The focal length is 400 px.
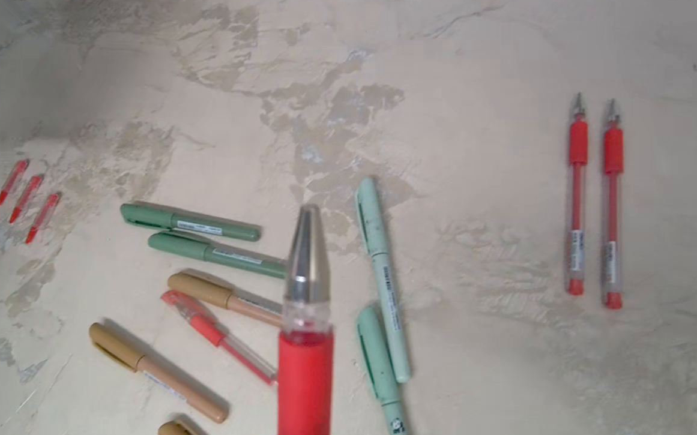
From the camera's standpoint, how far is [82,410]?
289 mm

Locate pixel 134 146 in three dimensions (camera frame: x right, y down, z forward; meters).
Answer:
(-0.215, -0.066, 0.387)

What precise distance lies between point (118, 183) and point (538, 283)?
1.194 ft

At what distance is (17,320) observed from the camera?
1.090ft

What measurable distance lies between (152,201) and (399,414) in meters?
0.27

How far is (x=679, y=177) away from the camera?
28.6 cm

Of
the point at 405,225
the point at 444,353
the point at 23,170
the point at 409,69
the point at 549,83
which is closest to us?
the point at 444,353

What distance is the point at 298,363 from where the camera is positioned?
82 mm

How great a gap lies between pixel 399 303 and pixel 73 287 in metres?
0.29

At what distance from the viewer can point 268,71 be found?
1.283 ft

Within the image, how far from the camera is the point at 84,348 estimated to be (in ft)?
1.02

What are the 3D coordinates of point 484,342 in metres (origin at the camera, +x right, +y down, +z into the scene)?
(0.084, 0.074, 0.265)

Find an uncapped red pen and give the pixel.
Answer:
(305, 385)

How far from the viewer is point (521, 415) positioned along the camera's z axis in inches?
9.66

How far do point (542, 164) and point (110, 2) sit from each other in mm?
519

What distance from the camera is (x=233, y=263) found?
0.31 meters

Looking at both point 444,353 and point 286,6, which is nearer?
point 444,353

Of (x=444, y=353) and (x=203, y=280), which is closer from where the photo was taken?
(x=444, y=353)
